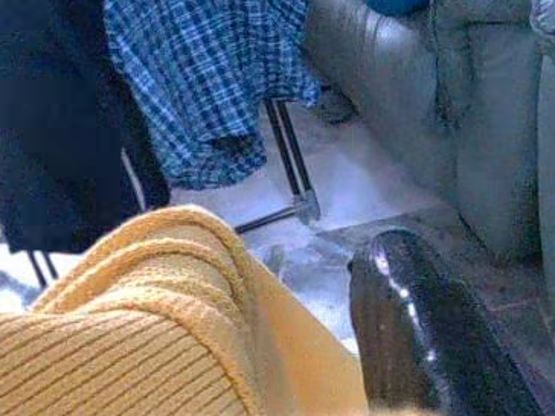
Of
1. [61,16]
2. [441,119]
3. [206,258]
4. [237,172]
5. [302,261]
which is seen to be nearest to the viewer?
[206,258]

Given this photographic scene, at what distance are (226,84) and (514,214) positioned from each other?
522 mm

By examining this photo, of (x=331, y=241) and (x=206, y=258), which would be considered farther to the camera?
(x=331, y=241)

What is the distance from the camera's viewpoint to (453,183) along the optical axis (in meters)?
1.150

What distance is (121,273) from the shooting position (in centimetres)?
10.4

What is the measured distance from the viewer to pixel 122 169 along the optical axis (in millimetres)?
737

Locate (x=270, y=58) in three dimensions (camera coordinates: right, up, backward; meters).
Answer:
(-0.009, 0.180, -0.755)

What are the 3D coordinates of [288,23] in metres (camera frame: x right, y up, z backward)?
(0.014, 0.227, -0.774)

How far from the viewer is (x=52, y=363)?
2.61 inches

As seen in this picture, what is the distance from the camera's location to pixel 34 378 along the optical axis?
64mm

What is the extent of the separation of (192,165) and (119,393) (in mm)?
653

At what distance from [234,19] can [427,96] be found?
0.423m

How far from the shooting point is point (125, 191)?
2.427 feet

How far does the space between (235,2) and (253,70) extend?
3.16 inches

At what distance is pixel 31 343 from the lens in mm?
68

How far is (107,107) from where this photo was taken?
0.721 m

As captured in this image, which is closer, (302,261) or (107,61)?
(107,61)

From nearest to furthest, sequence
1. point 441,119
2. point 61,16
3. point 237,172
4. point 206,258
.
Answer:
point 206,258, point 61,16, point 237,172, point 441,119

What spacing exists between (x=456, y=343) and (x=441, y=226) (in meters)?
1.209

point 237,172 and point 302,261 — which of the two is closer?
point 237,172

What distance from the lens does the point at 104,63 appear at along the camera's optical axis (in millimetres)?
711

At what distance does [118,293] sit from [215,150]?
0.672 meters

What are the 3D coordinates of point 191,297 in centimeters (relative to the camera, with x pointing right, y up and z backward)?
(-1.2, -1.3, -8.6)
